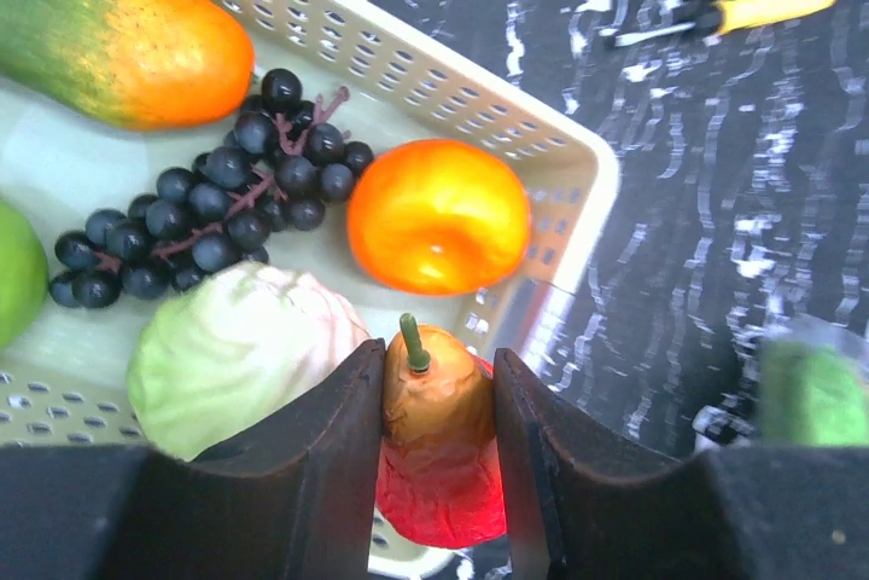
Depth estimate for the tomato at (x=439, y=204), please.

It's 21.9 centimeters away.

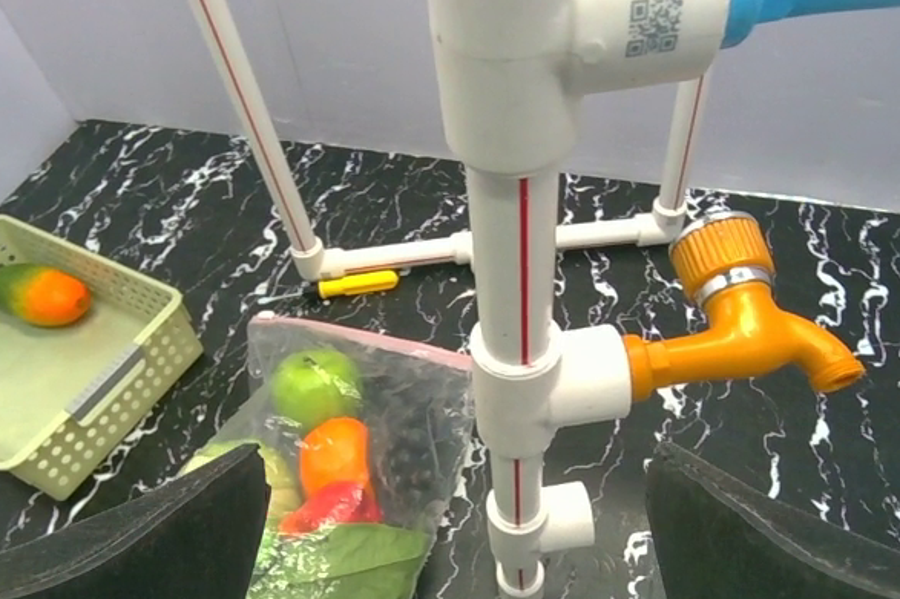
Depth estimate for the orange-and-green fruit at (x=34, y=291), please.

It's 67.7 centimeters away.

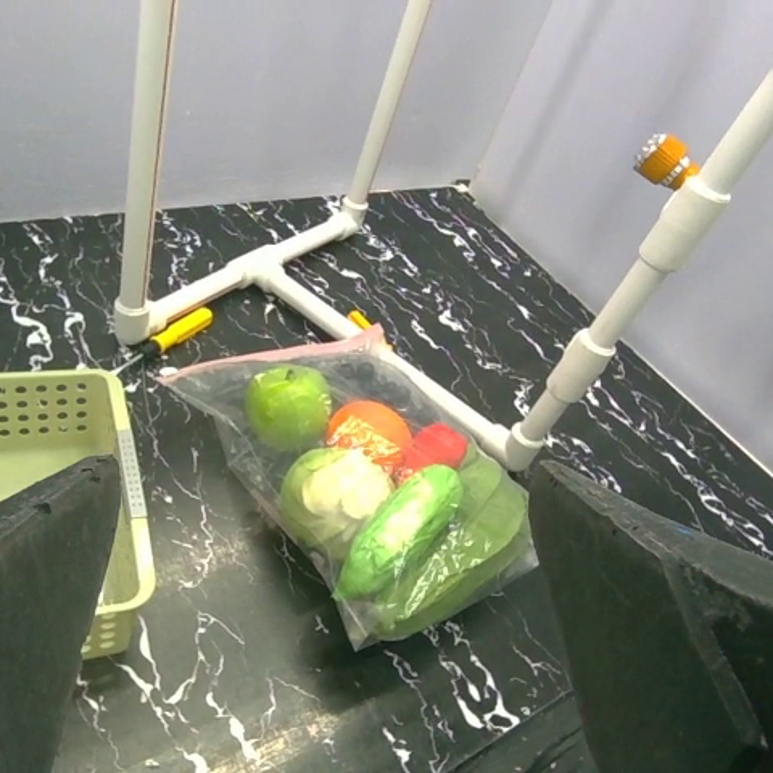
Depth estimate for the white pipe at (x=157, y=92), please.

It's 51.9 centimeters away.

